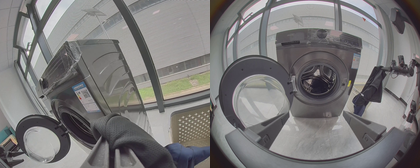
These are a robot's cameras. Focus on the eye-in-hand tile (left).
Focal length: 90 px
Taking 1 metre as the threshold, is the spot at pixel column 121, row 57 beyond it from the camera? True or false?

False.

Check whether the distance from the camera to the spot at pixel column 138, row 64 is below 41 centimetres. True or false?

False.

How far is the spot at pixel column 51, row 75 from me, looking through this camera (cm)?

31.8

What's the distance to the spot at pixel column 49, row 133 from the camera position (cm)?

51.3

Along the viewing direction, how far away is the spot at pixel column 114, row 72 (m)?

0.376

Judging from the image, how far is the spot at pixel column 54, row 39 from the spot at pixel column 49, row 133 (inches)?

59.2

